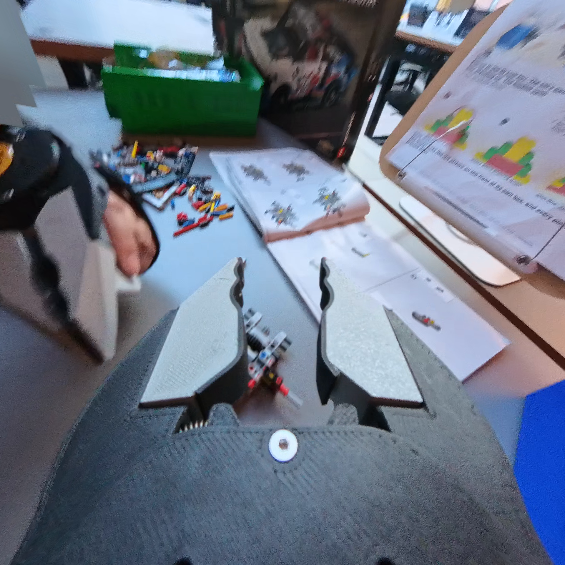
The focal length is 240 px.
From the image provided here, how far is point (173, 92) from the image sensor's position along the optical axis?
0.442 metres

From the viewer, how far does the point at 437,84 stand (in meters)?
0.346

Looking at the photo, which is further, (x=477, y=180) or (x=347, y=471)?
(x=477, y=180)

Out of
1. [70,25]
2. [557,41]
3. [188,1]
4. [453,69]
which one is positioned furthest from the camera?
[188,1]

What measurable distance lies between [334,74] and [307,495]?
23.49 inches

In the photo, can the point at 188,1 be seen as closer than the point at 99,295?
No

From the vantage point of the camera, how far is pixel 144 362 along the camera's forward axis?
2.82 inches

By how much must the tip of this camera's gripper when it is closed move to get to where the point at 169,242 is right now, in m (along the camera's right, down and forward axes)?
(-0.151, -0.040, 0.165)

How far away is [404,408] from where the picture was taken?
0.061 meters

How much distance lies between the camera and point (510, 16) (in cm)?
29.5

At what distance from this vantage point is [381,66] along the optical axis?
16.86 inches

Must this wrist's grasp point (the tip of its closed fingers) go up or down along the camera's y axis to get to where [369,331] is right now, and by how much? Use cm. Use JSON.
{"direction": "down", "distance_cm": 3.1}

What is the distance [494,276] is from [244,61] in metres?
0.693

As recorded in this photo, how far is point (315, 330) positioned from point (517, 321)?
0.278 meters

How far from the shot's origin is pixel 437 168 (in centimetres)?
34.1

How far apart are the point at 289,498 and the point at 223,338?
0.048 metres

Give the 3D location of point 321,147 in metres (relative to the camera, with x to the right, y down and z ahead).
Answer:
(0.088, -0.305, 0.536)

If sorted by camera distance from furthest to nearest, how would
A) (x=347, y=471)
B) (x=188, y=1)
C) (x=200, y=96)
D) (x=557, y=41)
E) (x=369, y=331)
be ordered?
(x=188, y=1) → (x=200, y=96) → (x=557, y=41) → (x=369, y=331) → (x=347, y=471)

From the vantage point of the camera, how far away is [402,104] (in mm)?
1884

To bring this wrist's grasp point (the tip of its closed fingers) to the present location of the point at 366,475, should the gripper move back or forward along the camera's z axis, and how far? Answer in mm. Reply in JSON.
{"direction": "back", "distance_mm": 107}

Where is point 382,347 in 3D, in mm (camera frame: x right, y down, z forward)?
(33, 21, 78)

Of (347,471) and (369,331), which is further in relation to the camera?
(369,331)

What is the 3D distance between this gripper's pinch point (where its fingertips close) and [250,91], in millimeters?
493

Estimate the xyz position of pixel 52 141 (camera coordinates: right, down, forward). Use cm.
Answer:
(-14.4, -8.8, 14.8)

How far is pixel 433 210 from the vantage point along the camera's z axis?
1.129ft

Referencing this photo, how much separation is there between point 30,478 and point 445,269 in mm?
485

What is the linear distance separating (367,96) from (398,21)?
0.100m
